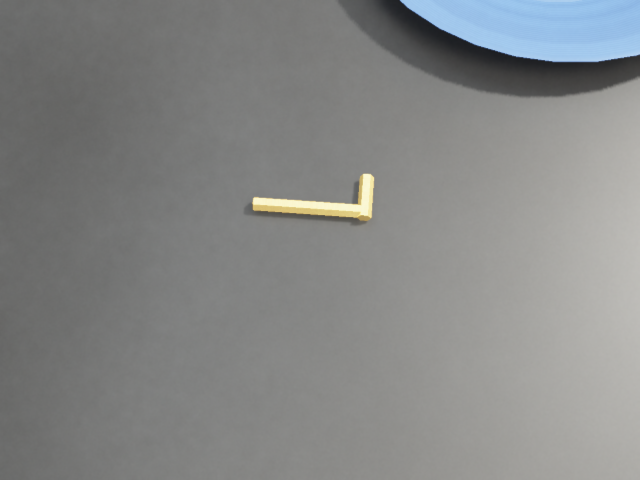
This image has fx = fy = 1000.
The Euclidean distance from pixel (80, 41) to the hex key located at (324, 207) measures 0.150 m.
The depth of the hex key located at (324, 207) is 0.437 m.
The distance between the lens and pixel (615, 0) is 0.481 m.
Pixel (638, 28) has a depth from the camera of 0.464 m.
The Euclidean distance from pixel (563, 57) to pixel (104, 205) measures 0.217 m.
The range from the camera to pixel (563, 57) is 0.452 m.
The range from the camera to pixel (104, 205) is 0.444 m.
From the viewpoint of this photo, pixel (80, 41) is 0.481 m away.
